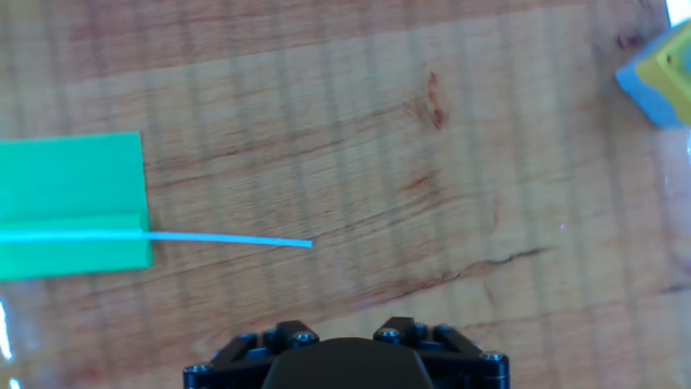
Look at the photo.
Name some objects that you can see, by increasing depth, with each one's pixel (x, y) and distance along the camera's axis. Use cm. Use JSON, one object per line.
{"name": "blue and yellow block", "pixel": [658, 78], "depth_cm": 38.3}
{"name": "thin blue stick", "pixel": [90, 235], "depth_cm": 44.2}
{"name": "green sticky note", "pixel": [94, 180], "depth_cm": 44.4}

